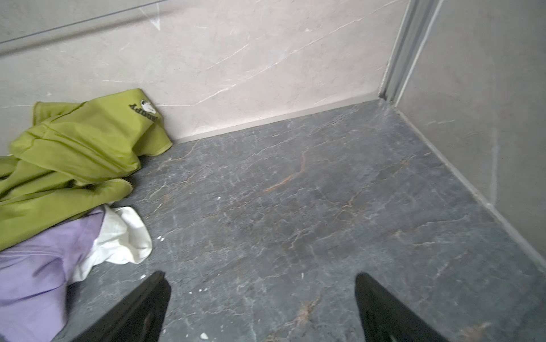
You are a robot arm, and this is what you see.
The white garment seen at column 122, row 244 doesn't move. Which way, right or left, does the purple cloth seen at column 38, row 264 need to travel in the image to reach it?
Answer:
right
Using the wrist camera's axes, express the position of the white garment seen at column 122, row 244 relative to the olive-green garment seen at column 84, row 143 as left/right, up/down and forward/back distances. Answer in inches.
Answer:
3.6 to the right, 5.6 down, 1.6 back
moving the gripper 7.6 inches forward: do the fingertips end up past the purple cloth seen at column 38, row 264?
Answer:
yes
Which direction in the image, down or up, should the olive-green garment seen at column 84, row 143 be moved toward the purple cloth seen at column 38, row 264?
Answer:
down
